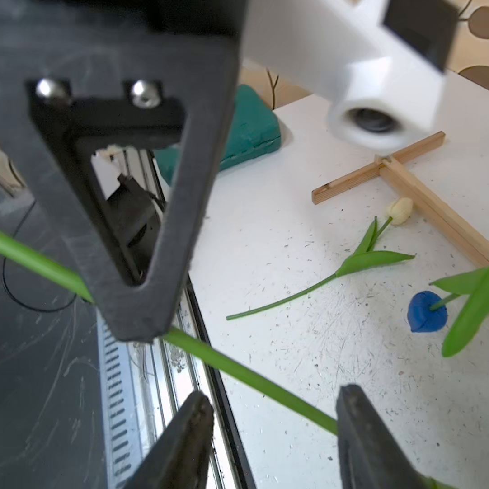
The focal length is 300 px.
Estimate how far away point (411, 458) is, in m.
0.304
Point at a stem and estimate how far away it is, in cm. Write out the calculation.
Pixel: (331, 277)
Edges: (230, 320), (335, 277)
Apparent span = √((335 − 230)² + (320 − 277)²) = 113 px
Actual span ≈ 15.7 cm
Depth = focal length × actual span ÷ apparent span = 300 × 15.7 ÷ 113 = 41.7 cm
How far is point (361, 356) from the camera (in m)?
0.366
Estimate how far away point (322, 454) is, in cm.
31.6
